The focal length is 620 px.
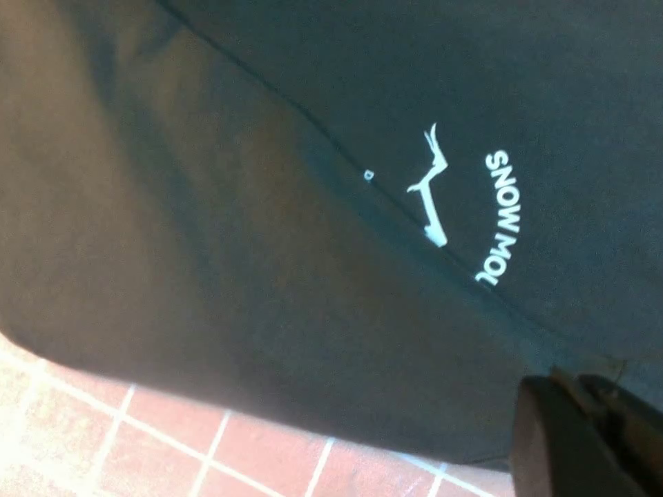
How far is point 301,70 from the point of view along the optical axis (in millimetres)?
286

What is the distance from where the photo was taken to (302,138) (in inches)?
11.09

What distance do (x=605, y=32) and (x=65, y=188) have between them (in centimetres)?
25.8

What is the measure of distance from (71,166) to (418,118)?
0.16 metres

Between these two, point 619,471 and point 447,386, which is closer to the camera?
point 619,471

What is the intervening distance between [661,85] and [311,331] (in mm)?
185

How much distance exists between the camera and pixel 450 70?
27.8 cm

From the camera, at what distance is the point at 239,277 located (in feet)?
0.90

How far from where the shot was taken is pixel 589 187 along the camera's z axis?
26.6 centimetres

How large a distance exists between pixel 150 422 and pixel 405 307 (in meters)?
0.14

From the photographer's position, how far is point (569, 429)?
98mm

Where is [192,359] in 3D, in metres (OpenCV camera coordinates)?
(-0.062, 0.050, 0.279)

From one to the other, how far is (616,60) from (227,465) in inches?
9.98

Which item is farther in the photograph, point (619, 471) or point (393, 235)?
point (393, 235)

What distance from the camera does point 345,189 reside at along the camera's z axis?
276mm

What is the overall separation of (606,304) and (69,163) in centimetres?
24.8

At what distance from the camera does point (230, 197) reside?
0.922 feet

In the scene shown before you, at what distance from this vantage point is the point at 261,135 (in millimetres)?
283

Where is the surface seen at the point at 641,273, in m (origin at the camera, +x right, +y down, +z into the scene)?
(0.125, 0.010, 0.257)

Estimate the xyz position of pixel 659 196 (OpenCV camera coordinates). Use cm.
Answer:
(13.7, -2.2, 26.6)
